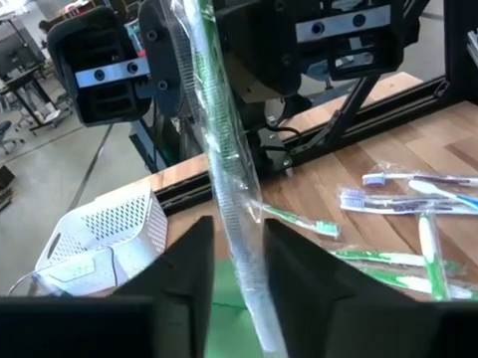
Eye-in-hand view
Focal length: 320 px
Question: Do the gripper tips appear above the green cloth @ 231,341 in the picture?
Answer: yes

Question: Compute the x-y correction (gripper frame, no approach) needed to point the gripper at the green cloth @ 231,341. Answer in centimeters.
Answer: 1.3 centimeters to the right, 22.9 centimeters down

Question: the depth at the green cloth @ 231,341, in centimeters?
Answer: about 35.1 centimeters

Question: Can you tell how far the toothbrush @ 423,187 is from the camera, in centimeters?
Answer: about 39.7 centimeters

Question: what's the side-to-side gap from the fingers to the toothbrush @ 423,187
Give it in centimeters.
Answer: 25.4 centimeters to the right

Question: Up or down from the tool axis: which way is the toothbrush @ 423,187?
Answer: down

